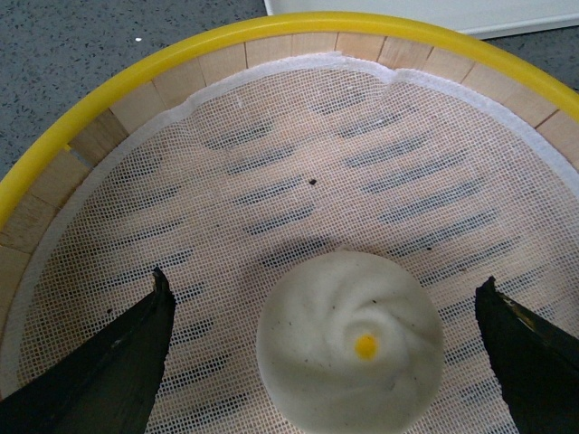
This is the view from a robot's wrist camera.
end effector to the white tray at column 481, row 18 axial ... 16.7 centimetres
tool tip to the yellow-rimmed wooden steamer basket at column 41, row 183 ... 9.2 centimetres
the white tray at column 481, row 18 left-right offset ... right 10.6 centimetres
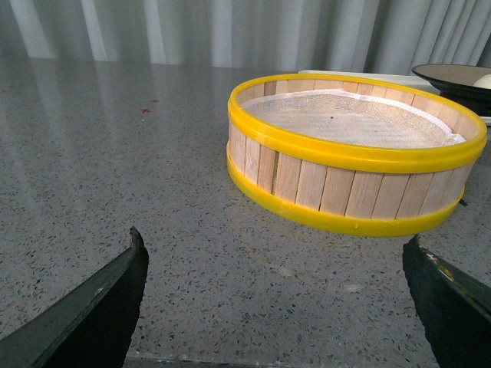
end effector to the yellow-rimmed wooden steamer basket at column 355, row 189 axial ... 9.5 centimetres
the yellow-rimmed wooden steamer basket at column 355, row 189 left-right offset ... right 6.3 centimetres
